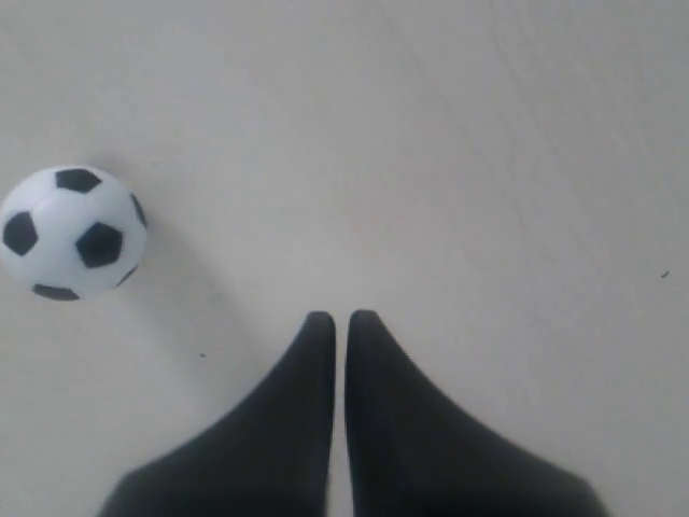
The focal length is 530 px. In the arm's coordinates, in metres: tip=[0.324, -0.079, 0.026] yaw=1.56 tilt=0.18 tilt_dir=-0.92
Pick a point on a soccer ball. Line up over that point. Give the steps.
Soccer ball: at (75, 234)
Spot straight below the gripper: (367, 281)
Error right in the image ≈ -0.066 m
Error up in the image ≈ 0.026 m
Image right, in the arm's axes = (cos(yaw), sin(yaw)) = (cos(1.56), sin(1.56)) = (0.011, 1.000)
Image up, in the arm's axes = (-sin(yaw), cos(yaw)) = (-1.000, 0.011)
Move = error right * image right + error up * image up = -0.066 * (0.011, 1.000) + 0.026 * (-1.000, 0.011) = (-0.027, -0.066) m
New position = tip + move = (0.324, -0.079) + (-0.027, -0.066) = (0.297, -0.145) m
Length of the move = sqrt((-0.027)^2 + (-0.066)^2) = 0.071 m
Lined up before moving (within 0.02 m)? 0.071 >= 0.02, so no
